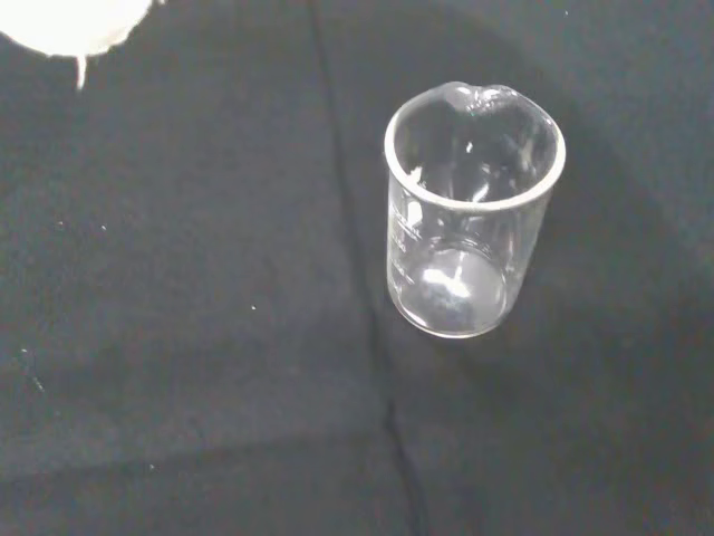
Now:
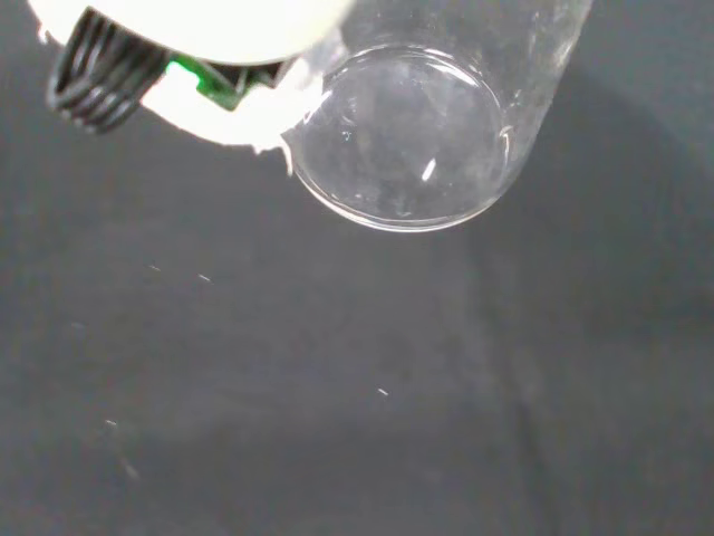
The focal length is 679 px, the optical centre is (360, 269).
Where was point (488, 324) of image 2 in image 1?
[348, 243]
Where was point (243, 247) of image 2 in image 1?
[137, 197]
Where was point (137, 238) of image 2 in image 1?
[46, 197]
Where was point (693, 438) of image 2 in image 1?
[517, 322]
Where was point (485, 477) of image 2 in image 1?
[336, 366]
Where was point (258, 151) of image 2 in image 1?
hidden
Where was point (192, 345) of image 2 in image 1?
[92, 282]
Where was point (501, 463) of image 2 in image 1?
[350, 355]
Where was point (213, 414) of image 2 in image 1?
[110, 336]
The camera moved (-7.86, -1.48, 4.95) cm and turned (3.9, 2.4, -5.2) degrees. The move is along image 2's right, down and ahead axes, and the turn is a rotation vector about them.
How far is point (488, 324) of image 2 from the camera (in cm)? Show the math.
Same point in image 1: (348, 243)
Lens distortion: small
Corrected for the turn = (348, 243) rotated by (-3.9, -2.4, 5.2) degrees = (320, 287)
Parallax in x = 320 - 488 = -168 px
Pixels from centre = 320 - 360 = -40 px
Depth = (focal length * move right - pixels from centre * move ahead) / parallax = (679 * (-7.86) - (-40) * 4.95) / (-168) = (-5336.94 - (-198)) / (-168) = -5138.94 / (-168) = 30.6 cm
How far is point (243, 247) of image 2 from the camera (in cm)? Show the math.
Same point in image 1: (137, 197)
Lens distortion: small
Corrected for the turn = (137, 197) rotated by (-3.9, -2.4, 5.2) degrees = (112, 221)
Parallax in x = 112 - 243 = -131 px
Pixels from centre = 112 - 360 = -248 px
Depth = (focal length * move right - pixels from centre * move ahead) / parallax = (679 * (-7.86) - (-248) * 4.95) / (-131) = (-5336.94 - (-1227.6)) / (-131) = -4109.34 / (-131) = 31.4 cm
